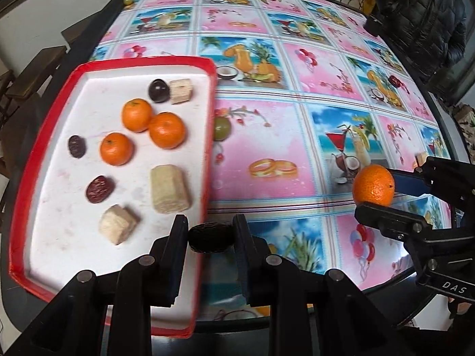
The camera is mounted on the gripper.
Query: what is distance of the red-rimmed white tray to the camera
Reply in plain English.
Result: The depth is 19.5 cm.
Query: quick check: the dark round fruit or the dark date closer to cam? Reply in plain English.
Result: The dark date is nearer the lens.
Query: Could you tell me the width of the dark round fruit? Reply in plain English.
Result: Maybe 2.6 cm.
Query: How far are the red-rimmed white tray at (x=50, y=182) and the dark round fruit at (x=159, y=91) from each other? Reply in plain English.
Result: Approximately 17.0 cm.
